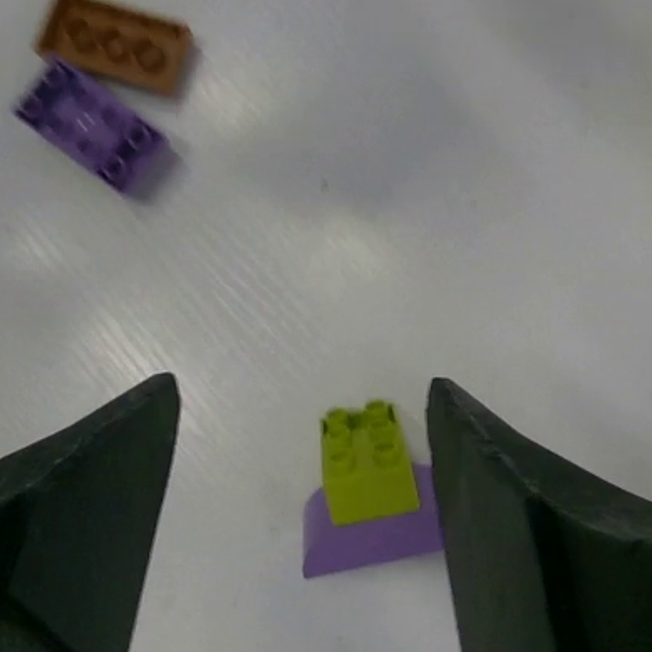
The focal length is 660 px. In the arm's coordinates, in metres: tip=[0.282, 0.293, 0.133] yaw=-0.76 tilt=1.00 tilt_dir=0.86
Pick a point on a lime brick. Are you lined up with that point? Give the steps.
Lime brick: at (367, 473)
Where the gripper would land if lowered straight down: (339, 392)
Gap right in the picture ≈ 0.013 m
Gap up in the picture ≈ -0.028 m
Picture right, in the arm's axes = (cos(yaw), sin(yaw)) = (cos(-0.76), sin(-0.76)) = (0.725, -0.689)
Picture up, in the arm's axes = (-sin(yaw), cos(yaw)) = (0.689, 0.725)
Move = gap right · picture right + gap up · picture up = 0.013 · (0.725, -0.689) + (-0.028) · (0.689, 0.725) = (-0.010, -0.029) m
Target = tip + move = (0.282, 0.293) + (-0.010, -0.029) = (0.272, 0.264) m
Length of the move = √((-0.010)² + (-0.029)²) = 0.031 m
Lined up (within 0.02 m)? 0.031 ≥ 0.02, so no
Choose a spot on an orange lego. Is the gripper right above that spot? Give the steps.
Orange lego: at (139, 49)
Where the gripper would land if lowered straight down: (339, 392)
Gap right in the picture ≈ -0.085 m
Gap up in the picture ≈ 0.146 m
Picture right, in the arm's axes = (cos(yaw), sin(yaw)) = (cos(-0.76), sin(-0.76)) = (0.725, -0.689)
Picture up, in the arm's axes = (-sin(yaw), cos(yaw)) = (0.689, 0.725)
Move = gap right · picture right + gap up · picture up = -0.085 · (0.725, -0.689) + 0.146 · (0.689, 0.725) = (0.039, 0.164) m
Target = tip + move = (0.282, 0.293) + (0.039, 0.164) = (0.321, 0.457) m
Length of the move = √(0.039² + 0.164²) = 0.169 m
Lined up (within 0.02 m)? 0.169 ≥ 0.02, so no
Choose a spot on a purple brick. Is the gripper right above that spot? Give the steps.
Purple brick: at (66, 108)
Where the gripper would land if lowered straight down: (339, 392)
Gap right in the picture ≈ -0.110 m
Gap up in the picture ≈ 0.116 m
Picture right, in the arm's axes = (cos(yaw), sin(yaw)) = (cos(-0.76), sin(-0.76)) = (0.725, -0.689)
Picture up, in the arm's axes = (-sin(yaw), cos(yaw)) = (0.689, 0.725)
Move = gap right · picture right + gap up · picture up = -0.110 · (0.725, -0.689) + 0.116 · (0.689, 0.725) = (0.000, 0.160) m
Target = tip + move = (0.282, 0.293) + (0.000, 0.160) = (0.282, 0.453) m
Length of the move = √(0.000² + 0.160²) = 0.160 m
Lined up (within 0.02 m)? 0.160 ≥ 0.02, so no
